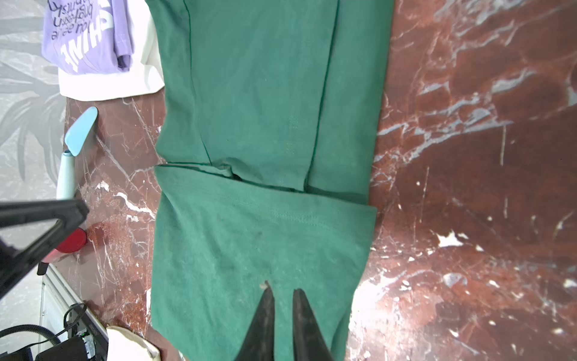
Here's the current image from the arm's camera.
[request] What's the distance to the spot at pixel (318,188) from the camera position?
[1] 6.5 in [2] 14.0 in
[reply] [1] 6.5 in
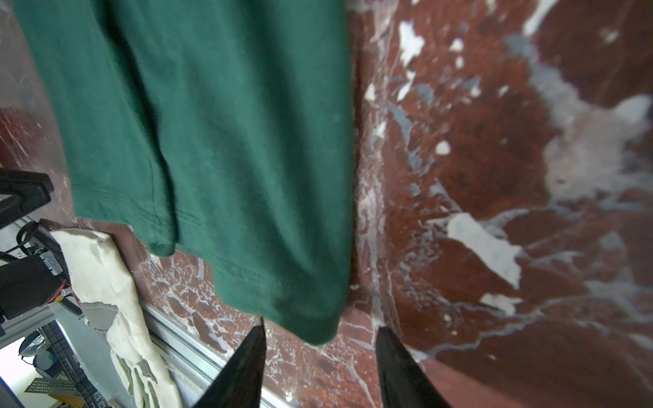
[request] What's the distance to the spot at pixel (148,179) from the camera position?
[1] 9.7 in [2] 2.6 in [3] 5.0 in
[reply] [3] 5.0 in
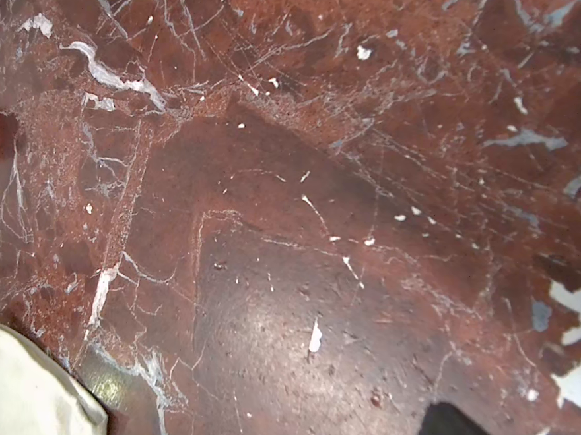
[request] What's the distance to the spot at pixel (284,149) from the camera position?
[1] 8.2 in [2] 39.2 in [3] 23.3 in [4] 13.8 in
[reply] [1] 8.2 in
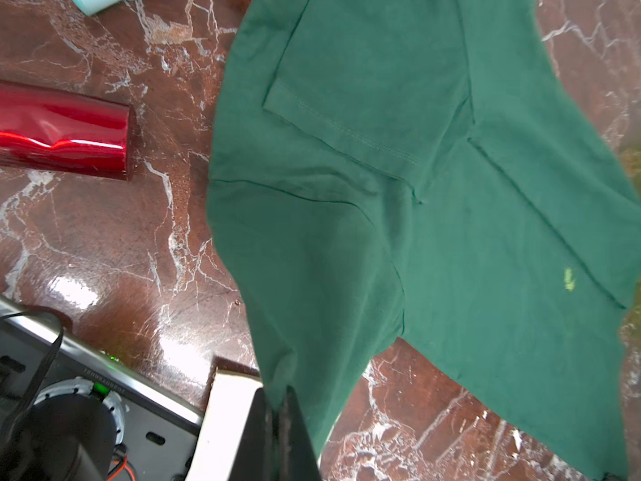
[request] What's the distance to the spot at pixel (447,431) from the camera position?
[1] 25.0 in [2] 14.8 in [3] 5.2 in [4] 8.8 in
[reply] [2] 14.8 in
